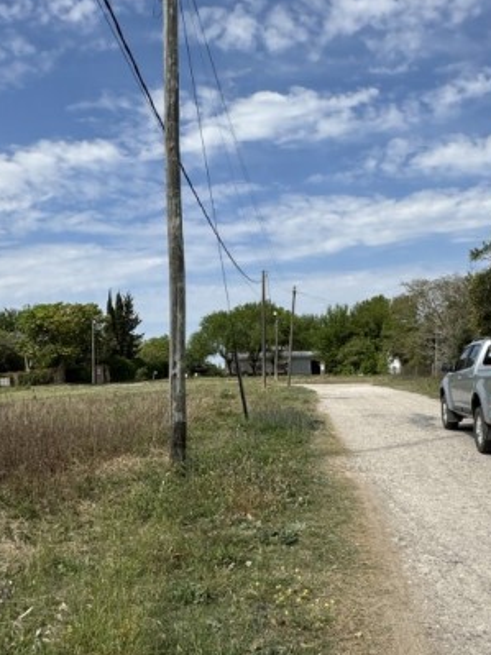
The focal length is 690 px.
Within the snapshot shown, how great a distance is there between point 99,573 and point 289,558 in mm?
1660

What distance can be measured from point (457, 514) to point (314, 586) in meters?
2.76

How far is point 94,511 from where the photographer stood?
753 centimetres

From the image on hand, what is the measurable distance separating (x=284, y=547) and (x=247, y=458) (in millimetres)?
4221

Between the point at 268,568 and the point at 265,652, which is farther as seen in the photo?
the point at 268,568

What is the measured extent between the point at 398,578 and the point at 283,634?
4.79 feet

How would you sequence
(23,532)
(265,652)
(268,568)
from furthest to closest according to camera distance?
(23,532), (268,568), (265,652)

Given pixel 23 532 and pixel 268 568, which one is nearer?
pixel 268 568

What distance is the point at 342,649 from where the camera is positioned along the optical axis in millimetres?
4083

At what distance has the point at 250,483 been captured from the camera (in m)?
8.70

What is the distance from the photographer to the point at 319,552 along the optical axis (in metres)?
6.12

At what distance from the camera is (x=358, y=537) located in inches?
260

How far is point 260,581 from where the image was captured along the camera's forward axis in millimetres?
5314

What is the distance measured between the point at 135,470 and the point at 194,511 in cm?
235

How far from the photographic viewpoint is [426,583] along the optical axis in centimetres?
526

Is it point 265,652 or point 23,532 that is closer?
point 265,652

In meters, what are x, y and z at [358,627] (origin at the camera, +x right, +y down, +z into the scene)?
(0.74, 1.99, 4.43)

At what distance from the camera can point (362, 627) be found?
443cm

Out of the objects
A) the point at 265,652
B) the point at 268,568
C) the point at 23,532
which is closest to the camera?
the point at 265,652

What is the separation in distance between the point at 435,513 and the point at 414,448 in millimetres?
4930

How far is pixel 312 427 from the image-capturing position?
1623cm

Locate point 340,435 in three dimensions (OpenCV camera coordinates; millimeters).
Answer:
(2059, 2433, 14914)

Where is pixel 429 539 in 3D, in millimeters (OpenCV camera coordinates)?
(1744, 2046, 6479)
